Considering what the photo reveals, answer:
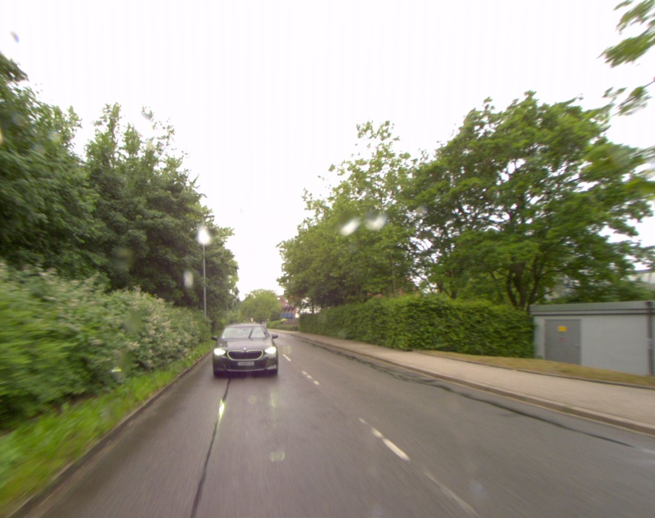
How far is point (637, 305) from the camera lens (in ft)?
66.0

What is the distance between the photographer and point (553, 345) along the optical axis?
19647mm

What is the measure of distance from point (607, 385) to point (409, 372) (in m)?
4.72

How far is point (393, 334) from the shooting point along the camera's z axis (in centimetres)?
1952

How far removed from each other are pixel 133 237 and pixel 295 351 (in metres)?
10.1

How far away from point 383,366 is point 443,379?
12.3 ft

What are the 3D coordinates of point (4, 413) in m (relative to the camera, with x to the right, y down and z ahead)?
(-3.67, 1.71, 3.59)

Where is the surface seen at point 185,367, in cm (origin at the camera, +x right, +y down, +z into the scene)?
(-460, 344, 1159)

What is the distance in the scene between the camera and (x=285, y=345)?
25507 millimetres

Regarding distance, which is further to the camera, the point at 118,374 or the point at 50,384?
the point at 118,374

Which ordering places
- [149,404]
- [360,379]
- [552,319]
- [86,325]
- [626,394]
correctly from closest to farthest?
[86,325], [149,404], [626,394], [360,379], [552,319]

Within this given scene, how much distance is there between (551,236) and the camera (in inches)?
787

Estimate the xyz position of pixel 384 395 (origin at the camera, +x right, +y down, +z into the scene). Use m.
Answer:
(1.19, 3.05, 8.81)

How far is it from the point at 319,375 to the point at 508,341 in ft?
38.0

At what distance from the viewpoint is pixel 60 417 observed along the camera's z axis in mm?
4423

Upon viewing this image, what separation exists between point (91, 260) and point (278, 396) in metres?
11.1

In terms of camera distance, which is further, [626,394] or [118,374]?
[626,394]

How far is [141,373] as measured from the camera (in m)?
8.47

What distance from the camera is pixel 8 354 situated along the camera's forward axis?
404 centimetres

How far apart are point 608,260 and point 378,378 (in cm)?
1573

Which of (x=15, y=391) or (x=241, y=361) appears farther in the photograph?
(x=241, y=361)

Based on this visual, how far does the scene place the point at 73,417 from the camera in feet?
15.8

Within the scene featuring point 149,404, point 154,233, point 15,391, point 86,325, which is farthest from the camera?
point 154,233
